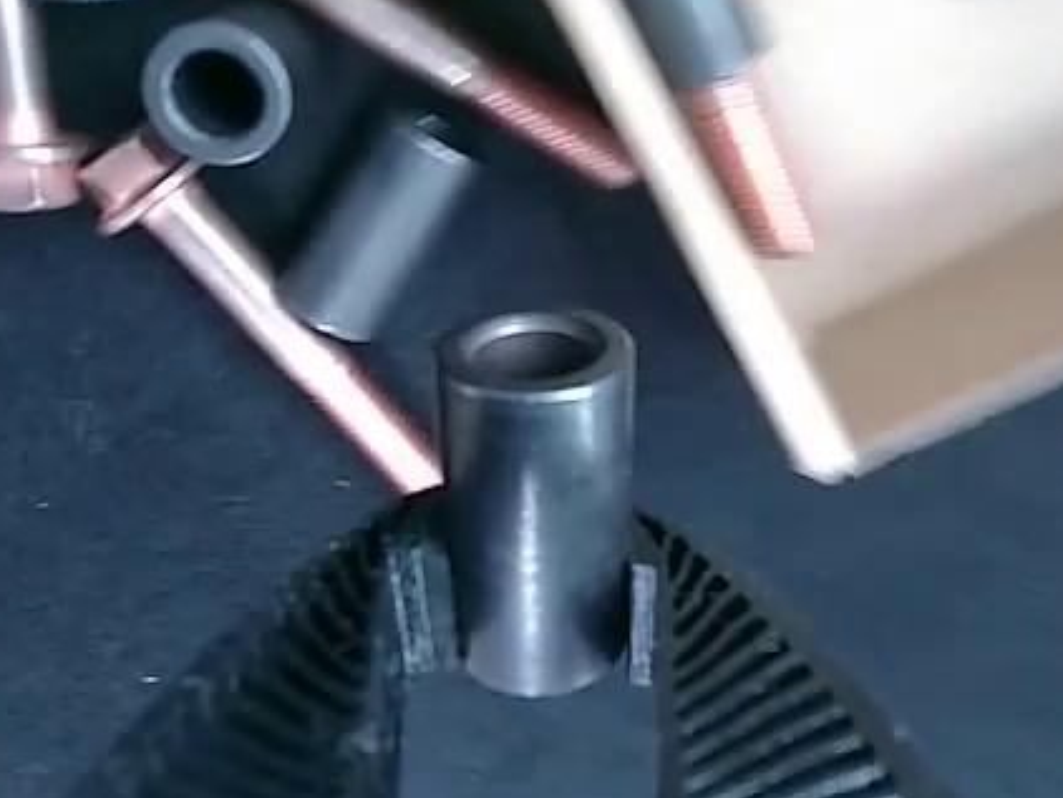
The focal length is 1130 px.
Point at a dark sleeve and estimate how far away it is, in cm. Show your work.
Position in the image: (535, 484)
Endpoints: (534, 312), (552, 697)
Span in the image = sqrt((552 - 534)^2 + (697 - 312)^2) = 385 px
Real span: about 4.2 cm
Distance = focal length * real span / span in the image = 1130 * 4.2 / 385 = 12.3 cm
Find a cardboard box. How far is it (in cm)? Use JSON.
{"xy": [875, 119], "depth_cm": 17.9}
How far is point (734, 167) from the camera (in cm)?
16.8
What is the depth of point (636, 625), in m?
0.123
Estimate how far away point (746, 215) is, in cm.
17.4
